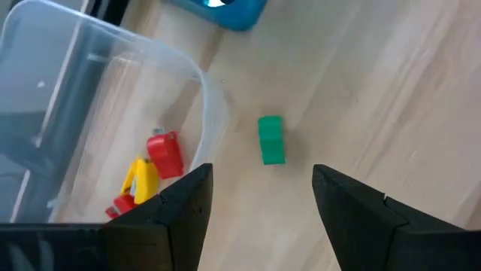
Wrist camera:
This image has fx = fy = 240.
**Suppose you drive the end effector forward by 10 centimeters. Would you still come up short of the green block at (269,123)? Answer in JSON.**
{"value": false}

